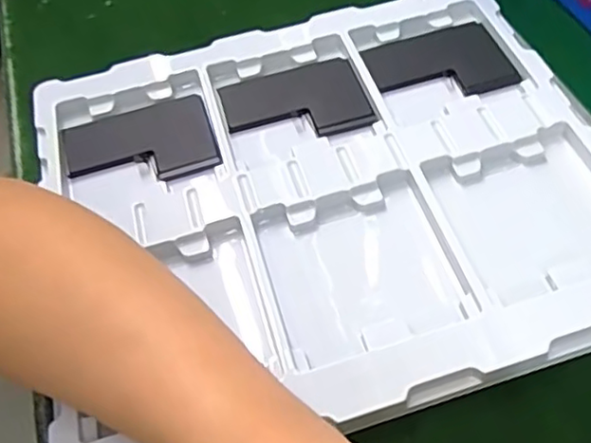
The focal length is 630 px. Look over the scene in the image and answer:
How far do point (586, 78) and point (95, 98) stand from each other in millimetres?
379

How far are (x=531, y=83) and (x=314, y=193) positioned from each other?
0.157m

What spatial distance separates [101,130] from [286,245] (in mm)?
151

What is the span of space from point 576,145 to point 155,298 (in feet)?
0.842

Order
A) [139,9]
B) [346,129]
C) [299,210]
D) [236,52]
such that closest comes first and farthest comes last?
[299,210]
[346,129]
[236,52]
[139,9]

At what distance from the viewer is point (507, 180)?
35.7cm

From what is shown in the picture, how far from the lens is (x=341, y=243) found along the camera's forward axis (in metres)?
0.347

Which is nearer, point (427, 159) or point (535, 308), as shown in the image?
point (535, 308)

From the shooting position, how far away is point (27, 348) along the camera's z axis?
0.249 m

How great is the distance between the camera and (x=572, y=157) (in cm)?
36.0

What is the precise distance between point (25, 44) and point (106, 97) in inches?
4.28

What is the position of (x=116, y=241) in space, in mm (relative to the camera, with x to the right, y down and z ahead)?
(-76, 8, 275)

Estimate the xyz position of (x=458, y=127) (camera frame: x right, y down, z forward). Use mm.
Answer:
(97, -56, 372)

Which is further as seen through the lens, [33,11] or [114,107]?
[33,11]

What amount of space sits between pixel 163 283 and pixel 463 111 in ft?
0.717

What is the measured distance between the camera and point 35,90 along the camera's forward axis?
41.6 centimetres

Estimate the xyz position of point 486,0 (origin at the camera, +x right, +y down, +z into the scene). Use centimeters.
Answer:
(13.5, -15.6, 43.9)

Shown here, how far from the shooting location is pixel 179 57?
1.401 ft

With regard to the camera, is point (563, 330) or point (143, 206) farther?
point (143, 206)

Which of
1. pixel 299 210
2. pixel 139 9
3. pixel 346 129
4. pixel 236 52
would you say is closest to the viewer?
pixel 299 210

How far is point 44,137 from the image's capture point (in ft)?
1.338

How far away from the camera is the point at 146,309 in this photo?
0.244 metres

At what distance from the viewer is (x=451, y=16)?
17.17 inches
